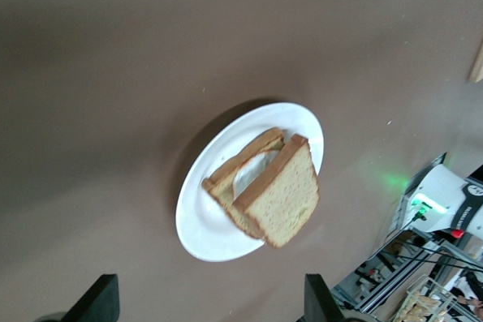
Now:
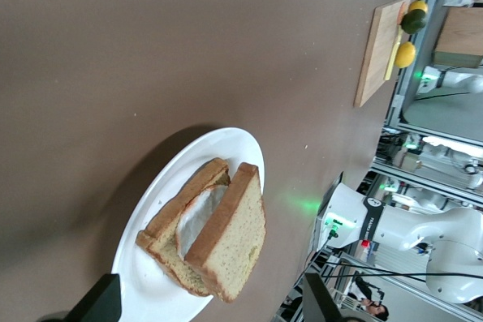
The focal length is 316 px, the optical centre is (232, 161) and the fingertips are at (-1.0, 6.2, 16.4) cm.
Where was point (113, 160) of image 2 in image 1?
[184, 123]
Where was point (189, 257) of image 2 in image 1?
[236, 203]
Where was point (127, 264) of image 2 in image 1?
[192, 199]
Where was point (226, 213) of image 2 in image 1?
[271, 174]
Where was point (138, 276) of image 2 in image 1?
[201, 209]
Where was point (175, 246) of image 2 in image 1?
[232, 194]
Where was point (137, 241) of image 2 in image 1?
[202, 186]
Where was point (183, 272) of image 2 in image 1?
[238, 215]
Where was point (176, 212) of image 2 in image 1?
[234, 167]
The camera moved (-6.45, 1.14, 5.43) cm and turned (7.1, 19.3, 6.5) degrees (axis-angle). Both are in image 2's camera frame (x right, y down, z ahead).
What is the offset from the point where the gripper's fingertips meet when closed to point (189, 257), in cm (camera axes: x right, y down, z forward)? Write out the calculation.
Match in image 1: (236, 203)
Lens distortion: small
Corrected for the turn = (236, 203) rotated by (-7.1, -19.3, -6.5) degrees = (132, 253)
Parallax in x = 132 - 189 = -57 px
Pixels from centre = 132 - 232 = -100 px
Depth = (focal length · move right - pixels from centre · move ahead) / parallax = (316 · (-6.45) - (-100) · 5.43) / (-57) = (-2038.2 - (-543)) / (-57) = -1495.2 / (-57) = 26.2 cm
Right of the camera = (x - centre x) · depth / focal length = (189 - 232) · 26.2 / 316 = -3.6 cm
Down from the camera = (y - centre y) · depth / focal length = (257 - 161) · 26.2 / 316 = 8.0 cm
Offset = (right, down, depth) - fingertips = (-3.6, 8.0, 26.2) - (-1.0, 6.2, 16.4) = (-2.6, 1.8, 9.8) cm
Is that point where the fingertips would close? no
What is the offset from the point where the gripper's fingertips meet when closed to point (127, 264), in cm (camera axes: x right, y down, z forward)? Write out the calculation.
Match in image 1: (192, 199)
Lens distortion: small
Corrected for the turn = (192, 199) rotated by (-7.1, -19.3, -6.5) degrees = (80, 258)
Parallax in x = 80 - 127 = -47 px
Pixels from centre = 80 - 232 = -152 px
Depth = (focal length · move right - pixels from centre · move ahead) / parallax = (316 · (-6.45) - (-152) · 5.43) / (-47) = (-2038.2 - (-825.36)) / (-47) = -1212.84 / (-47) = 25.8 cm
Right of the camera = (x - centre x) · depth / focal length = (127 - 232) · 25.8 / 316 = -8.6 cm
Down from the camera = (y - centre y) · depth / focal length = (264 - 161) · 25.8 / 316 = 8.4 cm
Offset = (right, down, depth) - fingertips = (-8.6, 8.4, 25.8) - (-1.0, 6.2, 16.4) = (-7.6, 2.2, 9.4) cm
Is that point where the fingertips would close? no
